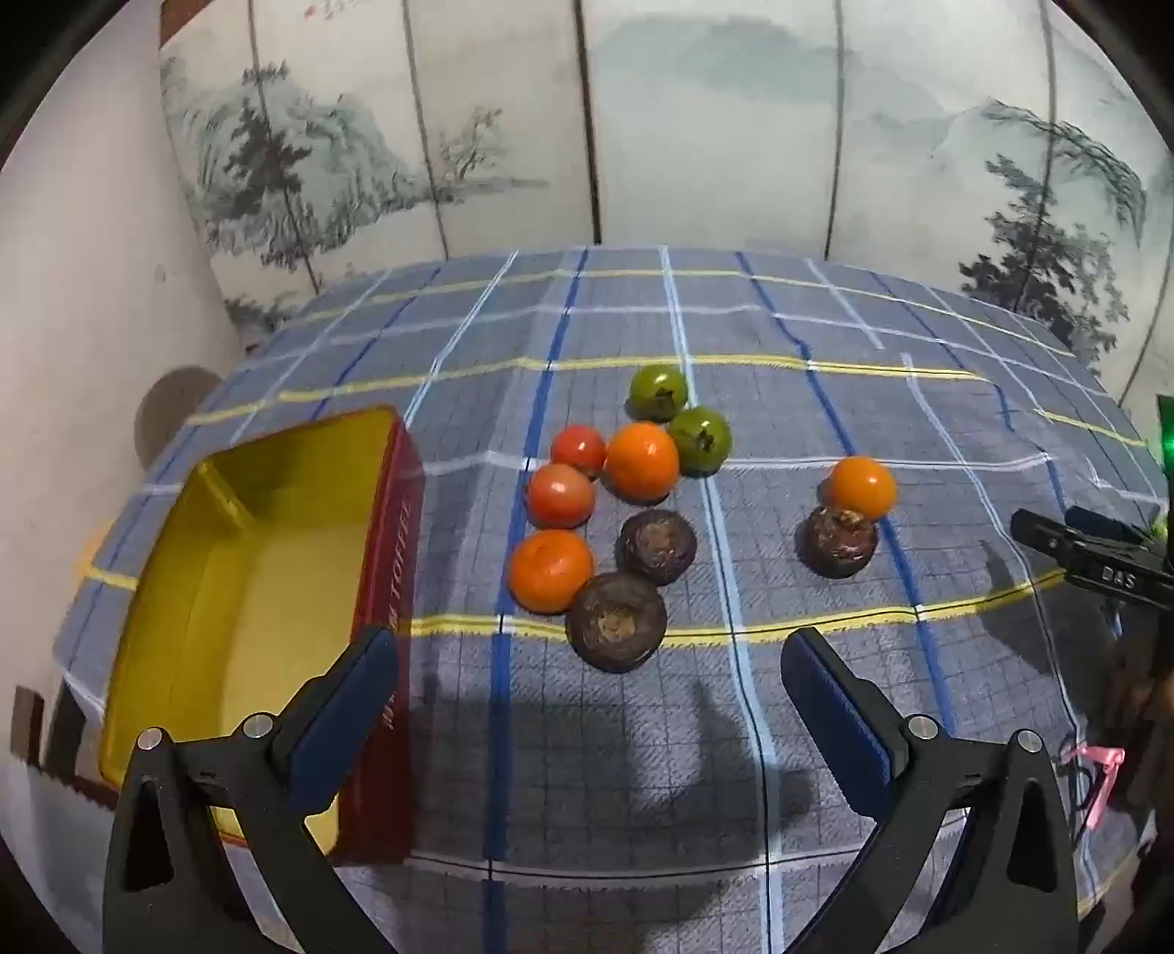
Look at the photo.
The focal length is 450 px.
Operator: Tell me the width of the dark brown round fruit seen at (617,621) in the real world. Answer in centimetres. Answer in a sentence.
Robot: The physical width of the dark brown round fruit seen at (617,621) comes out to 4.0 cm.
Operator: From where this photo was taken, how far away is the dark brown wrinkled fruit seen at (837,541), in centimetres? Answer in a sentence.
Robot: The distance between the lens and the dark brown wrinkled fruit seen at (837,541) is 19.8 cm.
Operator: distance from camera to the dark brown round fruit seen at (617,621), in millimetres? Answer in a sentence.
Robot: Seen from the camera, the dark brown round fruit seen at (617,621) lies at a depth of 179 mm.
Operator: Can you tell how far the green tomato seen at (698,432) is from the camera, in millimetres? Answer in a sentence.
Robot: Along the camera's viewing axis, the green tomato seen at (698,432) is 247 mm out.
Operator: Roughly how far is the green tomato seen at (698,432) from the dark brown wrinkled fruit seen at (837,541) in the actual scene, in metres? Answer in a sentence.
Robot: The dark brown wrinkled fruit seen at (837,541) lies at a distance from the green tomato seen at (698,432) of about 0.097 m.
